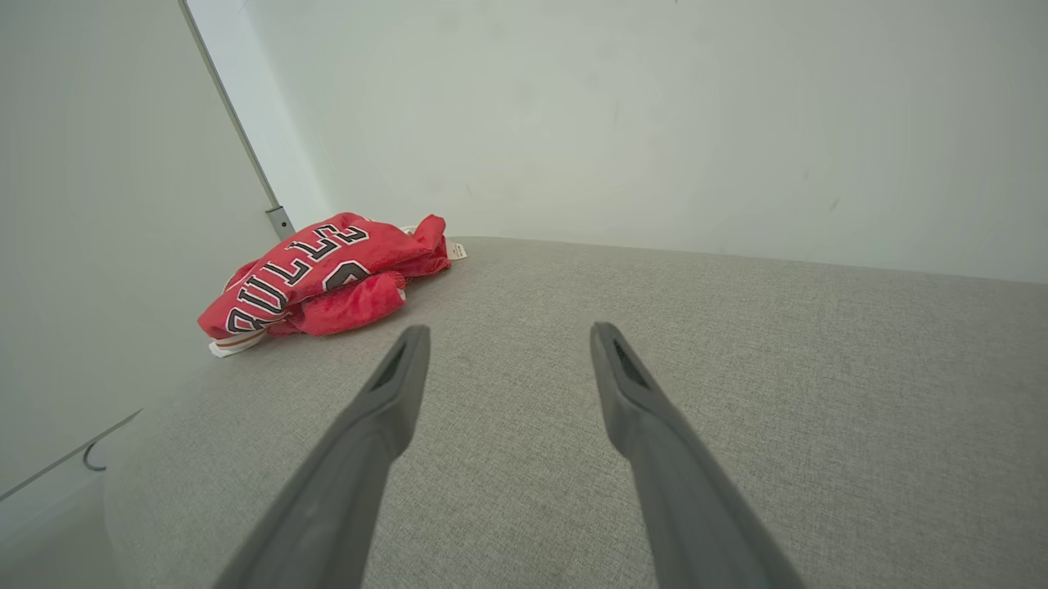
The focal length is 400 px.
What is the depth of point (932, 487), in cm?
16.1
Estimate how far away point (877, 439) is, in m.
0.185
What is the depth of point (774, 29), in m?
0.417
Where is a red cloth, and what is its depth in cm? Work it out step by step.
Location: (322, 287)
Endpoints: (205, 331), (443, 231)
Apparent size = sqrt((443 - 205)**2 + (331 - 231)**2) = 258 px
True size ~ 26.1 cm
Depth = focal length * true size / apparent size = 400 * 26.1 / 258 = 40.5 cm
